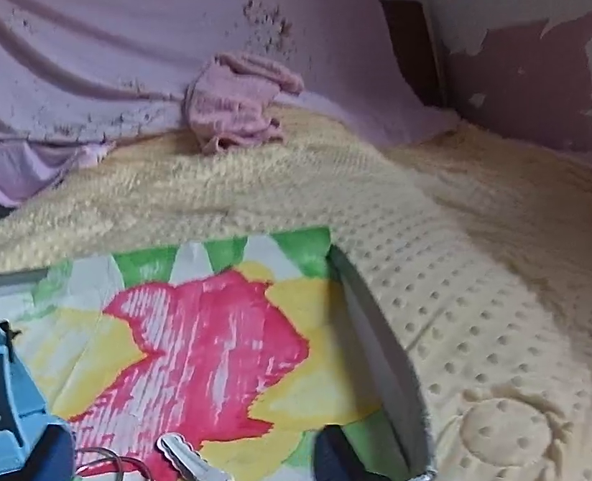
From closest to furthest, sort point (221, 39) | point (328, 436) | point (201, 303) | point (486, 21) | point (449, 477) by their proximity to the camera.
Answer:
point (328, 436), point (449, 477), point (201, 303), point (486, 21), point (221, 39)

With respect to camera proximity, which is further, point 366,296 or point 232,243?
point 232,243

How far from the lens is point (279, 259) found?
1.142ft

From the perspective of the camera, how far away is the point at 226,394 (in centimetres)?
22.6

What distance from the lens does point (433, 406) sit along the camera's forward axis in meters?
0.213

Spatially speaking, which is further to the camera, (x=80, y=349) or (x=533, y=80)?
(x=533, y=80)

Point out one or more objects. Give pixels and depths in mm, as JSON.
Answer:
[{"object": "light-blue strap watch", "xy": [3, 388], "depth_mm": 144}, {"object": "yellow dotted blanket", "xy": [545, 338], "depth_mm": 266}, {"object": "shallow grey metal tray", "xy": [384, 352], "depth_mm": 225}, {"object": "white scalloped snap clip", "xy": [197, 467], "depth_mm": 168}]

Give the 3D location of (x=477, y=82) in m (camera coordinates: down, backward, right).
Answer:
(-0.586, -1.451, 0.683)

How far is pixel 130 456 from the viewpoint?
7.04 inches

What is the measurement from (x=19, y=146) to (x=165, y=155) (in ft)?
1.587

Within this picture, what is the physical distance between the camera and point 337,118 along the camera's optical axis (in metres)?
1.283

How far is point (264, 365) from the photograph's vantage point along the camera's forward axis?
254 mm

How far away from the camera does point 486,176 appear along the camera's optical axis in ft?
2.974

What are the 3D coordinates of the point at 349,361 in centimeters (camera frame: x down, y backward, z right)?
(6.9, -25.0, 3.3)

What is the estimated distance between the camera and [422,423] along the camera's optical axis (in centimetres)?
15.8

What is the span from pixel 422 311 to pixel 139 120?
1173 millimetres

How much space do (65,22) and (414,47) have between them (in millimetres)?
1320

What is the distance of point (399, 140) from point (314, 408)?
4.074 feet
